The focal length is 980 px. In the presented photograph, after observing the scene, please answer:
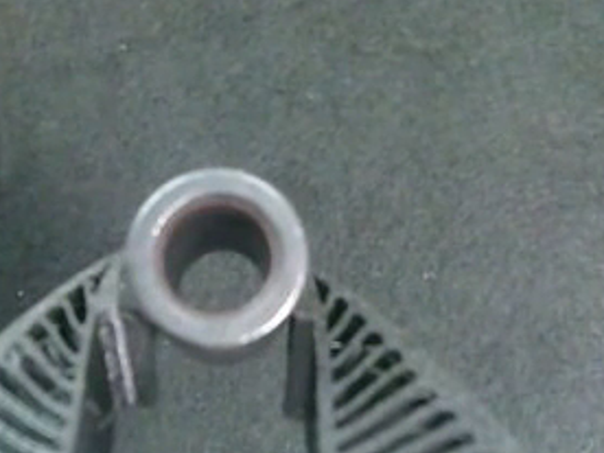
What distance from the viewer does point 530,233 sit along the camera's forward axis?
0.216m

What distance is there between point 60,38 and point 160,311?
0.144 metres

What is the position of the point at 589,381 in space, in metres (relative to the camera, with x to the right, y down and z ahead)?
(0.059, 0.032, 0.209)

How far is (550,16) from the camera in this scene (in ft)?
0.739

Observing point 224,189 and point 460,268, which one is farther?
point 460,268

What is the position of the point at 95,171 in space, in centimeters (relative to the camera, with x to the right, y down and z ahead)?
(-4.9, -1.3, 23.0)

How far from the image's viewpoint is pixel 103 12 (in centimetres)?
23.8

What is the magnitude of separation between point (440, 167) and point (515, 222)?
20 millimetres

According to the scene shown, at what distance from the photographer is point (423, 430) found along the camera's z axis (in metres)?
0.101

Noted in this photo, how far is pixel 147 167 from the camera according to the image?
0.229m

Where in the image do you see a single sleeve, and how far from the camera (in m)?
(147, 263), 0.114 m

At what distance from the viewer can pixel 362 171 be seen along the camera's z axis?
8.78 inches

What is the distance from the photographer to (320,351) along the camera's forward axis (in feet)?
0.373

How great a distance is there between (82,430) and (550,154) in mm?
144

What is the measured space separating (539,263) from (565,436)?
3.6 centimetres

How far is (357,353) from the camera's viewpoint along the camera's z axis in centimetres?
11.3
